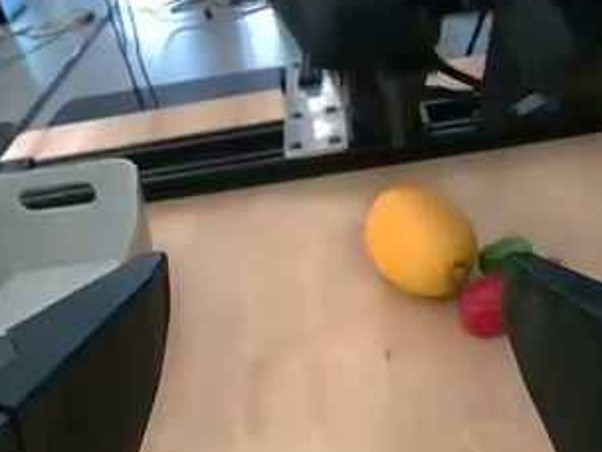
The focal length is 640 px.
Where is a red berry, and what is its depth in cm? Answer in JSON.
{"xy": [484, 294], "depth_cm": 34.3}
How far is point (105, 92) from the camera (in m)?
3.20
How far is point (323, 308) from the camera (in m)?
0.39
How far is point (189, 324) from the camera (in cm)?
40.1
